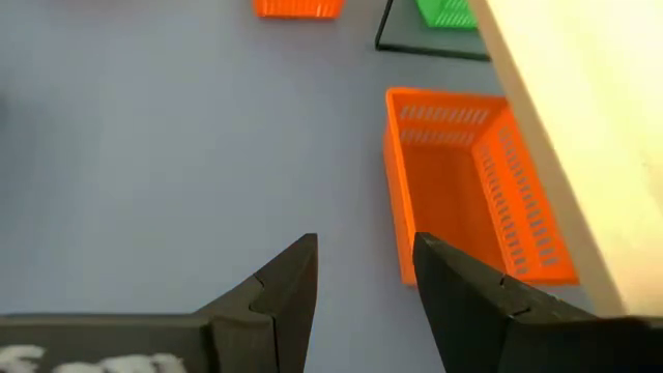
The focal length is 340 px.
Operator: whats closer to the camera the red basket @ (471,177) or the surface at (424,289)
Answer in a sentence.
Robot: The surface at (424,289) sits closer.
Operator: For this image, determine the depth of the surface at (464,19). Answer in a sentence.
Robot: That's 39.2 cm.
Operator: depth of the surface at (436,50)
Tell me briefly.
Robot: About 38.2 cm from the camera.
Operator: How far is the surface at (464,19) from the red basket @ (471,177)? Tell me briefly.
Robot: About 21.2 cm.
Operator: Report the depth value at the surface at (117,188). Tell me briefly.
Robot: Somewhere near 25.0 cm.
